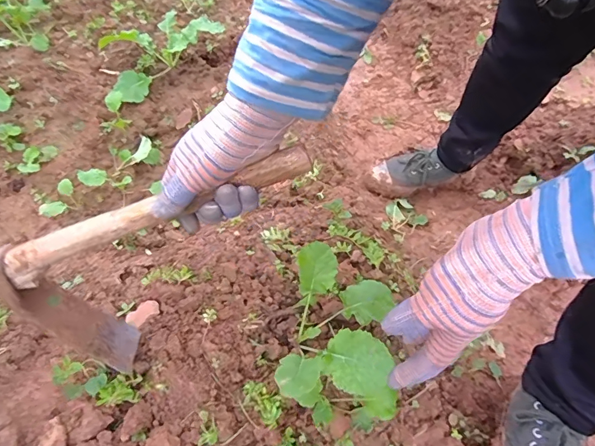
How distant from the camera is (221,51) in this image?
110.5cm

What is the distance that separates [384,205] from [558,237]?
2.348 ft

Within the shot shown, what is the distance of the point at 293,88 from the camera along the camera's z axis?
1.113 ft

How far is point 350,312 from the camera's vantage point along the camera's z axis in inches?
23.10

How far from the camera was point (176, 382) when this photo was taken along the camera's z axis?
21.01 inches

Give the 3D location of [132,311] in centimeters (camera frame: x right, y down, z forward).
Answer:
(-23.9, 12.8, 60.3)

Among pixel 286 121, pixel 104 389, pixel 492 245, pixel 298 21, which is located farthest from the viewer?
pixel 104 389

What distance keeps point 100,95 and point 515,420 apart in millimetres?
987

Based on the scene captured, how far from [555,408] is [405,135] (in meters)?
0.799

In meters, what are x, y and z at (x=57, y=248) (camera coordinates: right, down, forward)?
(-0.239, 0.025, 0.412)

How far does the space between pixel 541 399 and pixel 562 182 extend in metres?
0.374

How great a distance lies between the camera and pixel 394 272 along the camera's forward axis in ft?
2.360

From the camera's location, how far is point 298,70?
0.327 meters

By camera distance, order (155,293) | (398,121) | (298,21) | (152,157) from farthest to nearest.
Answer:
(398,121) > (152,157) > (155,293) > (298,21)

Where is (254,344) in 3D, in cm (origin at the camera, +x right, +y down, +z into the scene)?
(-5.8, 16.4, 56.7)

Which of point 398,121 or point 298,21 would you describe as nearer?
point 298,21

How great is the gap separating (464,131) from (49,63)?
1051 mm

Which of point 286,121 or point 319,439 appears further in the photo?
point 319,439

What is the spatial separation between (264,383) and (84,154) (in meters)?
0.671

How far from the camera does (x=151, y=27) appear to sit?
47.37 inches

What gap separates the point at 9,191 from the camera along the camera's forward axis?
90.0 centimetres

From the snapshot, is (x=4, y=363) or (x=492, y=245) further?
(x=4, y=363)

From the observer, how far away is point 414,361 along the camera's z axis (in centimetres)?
35.1
